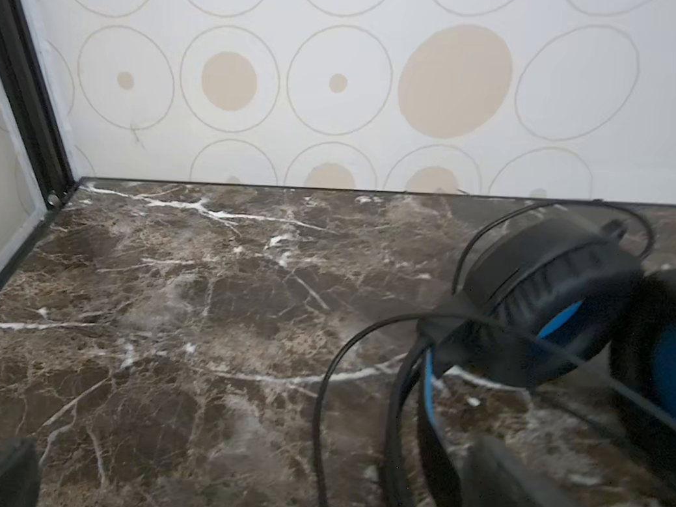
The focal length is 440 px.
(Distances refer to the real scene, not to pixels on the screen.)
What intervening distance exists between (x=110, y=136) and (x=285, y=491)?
38.9 centimetres

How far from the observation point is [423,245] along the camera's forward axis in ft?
1.363

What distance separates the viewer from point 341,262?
387mm

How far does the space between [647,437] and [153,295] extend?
0.323 meters

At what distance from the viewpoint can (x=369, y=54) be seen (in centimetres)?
42.4

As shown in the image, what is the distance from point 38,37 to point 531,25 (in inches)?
18.67

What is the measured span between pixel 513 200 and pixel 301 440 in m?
0.327

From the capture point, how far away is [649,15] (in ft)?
1.397

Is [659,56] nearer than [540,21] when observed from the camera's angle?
No

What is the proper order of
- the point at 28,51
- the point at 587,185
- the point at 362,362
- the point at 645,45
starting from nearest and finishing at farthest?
the point at 362,362, the point at 28,51, the point at 645,45, the point at 587,185

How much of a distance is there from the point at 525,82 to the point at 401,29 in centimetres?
13.1

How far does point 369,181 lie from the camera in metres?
0.506

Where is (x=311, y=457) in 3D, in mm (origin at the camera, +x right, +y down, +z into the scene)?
(-18, 109, 266)

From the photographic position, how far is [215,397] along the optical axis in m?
0.282

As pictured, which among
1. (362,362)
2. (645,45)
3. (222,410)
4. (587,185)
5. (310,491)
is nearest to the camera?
(310,491)

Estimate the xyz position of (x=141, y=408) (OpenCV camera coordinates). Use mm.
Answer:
(-127, 93, 269)

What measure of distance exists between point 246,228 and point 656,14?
0.397m

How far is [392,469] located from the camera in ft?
0.864

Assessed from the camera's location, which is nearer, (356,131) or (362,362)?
(362,362)

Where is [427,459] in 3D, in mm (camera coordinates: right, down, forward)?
(46, 106, 269)

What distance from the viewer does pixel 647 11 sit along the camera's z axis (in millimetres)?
424

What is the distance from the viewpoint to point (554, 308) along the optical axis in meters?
0.263

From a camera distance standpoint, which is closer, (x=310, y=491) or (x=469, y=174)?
(x=310, y=491)
